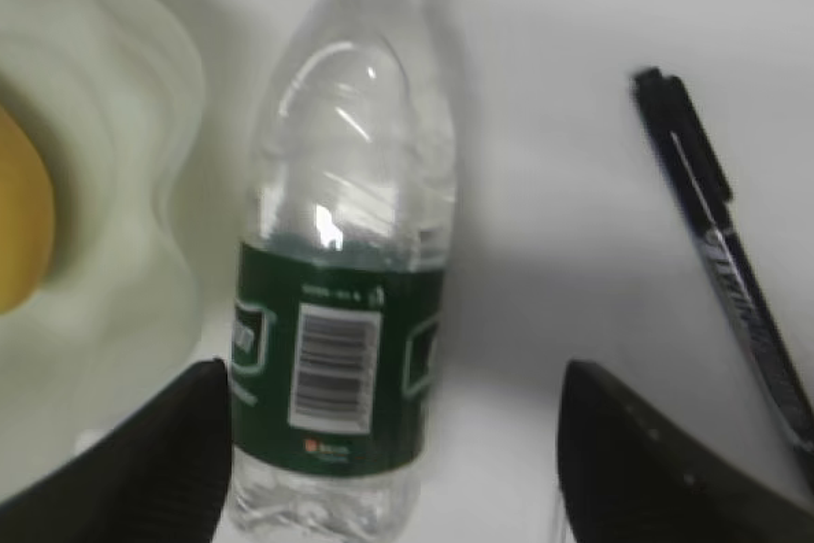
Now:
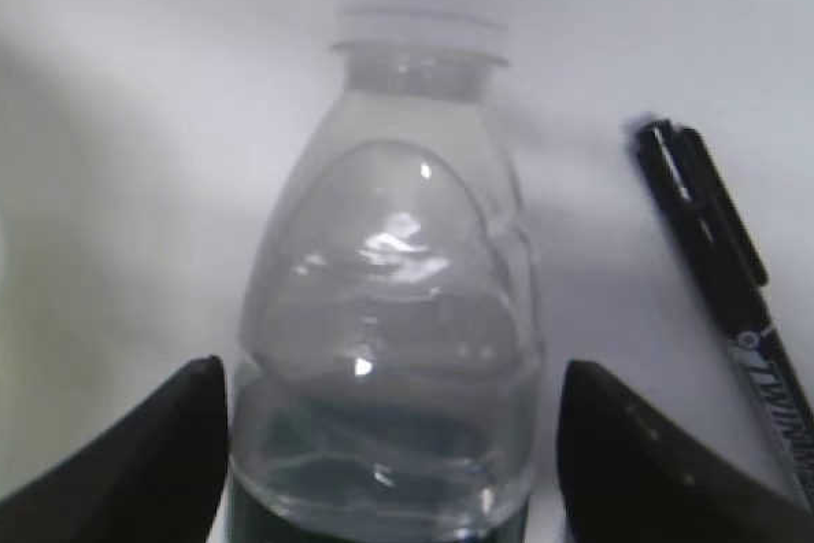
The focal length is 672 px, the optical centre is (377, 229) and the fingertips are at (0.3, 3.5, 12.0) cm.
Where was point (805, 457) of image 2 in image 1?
[758, 336]
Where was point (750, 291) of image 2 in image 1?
[718, 202]
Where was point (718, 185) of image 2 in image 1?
[697, 125]
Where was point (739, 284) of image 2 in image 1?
[709, 198]
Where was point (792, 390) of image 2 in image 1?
[747, 279]
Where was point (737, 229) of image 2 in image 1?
[709, 155]
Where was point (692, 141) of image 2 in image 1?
[677, 87]
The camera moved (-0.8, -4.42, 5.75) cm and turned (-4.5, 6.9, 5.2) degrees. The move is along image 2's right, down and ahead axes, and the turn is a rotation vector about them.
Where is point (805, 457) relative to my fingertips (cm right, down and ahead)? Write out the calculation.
Same point in image 1: (758, 336)
Lens distortion: small
With the camera's turn undone = (758, 336) rotated by (4.5, -6.9, -5.2) degrees = (660, 249)
Disparity in y = 249 - 457 = -208 px
Pixels from centre = 249 - 229 = 20 px
Depth = (focal length * move down - pixels from centre * move ahead) / disparity = (672 * (-4.42) - 20 * 5.75) / (-208) = (-2970.24 - 115) / (-208) = -3085.24 / (-208) = 14.8 cm
Right of the camera = (x - centre x) * depth / focal length = (805 - 377) * 14.8 / 672 = 9.4 cm
Down from the camera = (y - centre y) * depth / focal length = (457 - 229) * 14.8 / 672 = 5.0 cm
From the fingertips = (right, down, depth) - fingertips = (9.4, 5.0, 14.8) - (0.3, 3.5, 12.0) = (9.1, 1.5, 2.8) cm
Would the fingertips close on that exact spot? no
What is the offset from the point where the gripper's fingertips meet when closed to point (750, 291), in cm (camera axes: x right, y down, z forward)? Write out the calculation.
Same point in image 1: (718, 202)
Lens distortion: small
With the camera's turn undone = (718, 202) rotated by (4.5, -6.9, -5.2) degrees = (618, 126)
Disparity in y = 126 - 291 = -165 px
Pixels from centre = 126 - 229 = -103 px
Depth = (focal length * move down - pixels from centre * move ahead) / disparity = (672 * (-4.42) - (-103) * 5.75) / (-165) = (-2970.24 - (-592.25)) / (-165) = -2377.99 / (-165) = 14.4 cm
Right of the camera = (x - centre x) * depth / focal length = (750 - 377) * 14.4 / 672 = 8.0 cm
Down from the camera = (y - centre y) * depth / focal length = (291 - 229) * 14.4 / 672 = 1.3 cm
From the fingertips = (right, down, depth) - fingertips = (8.0, 1.3, 14.4) - (0.3, 3.5, 12.0) = (7.7, -2.2, 2.4) cm
Would the fingertips close on that exact spot? no
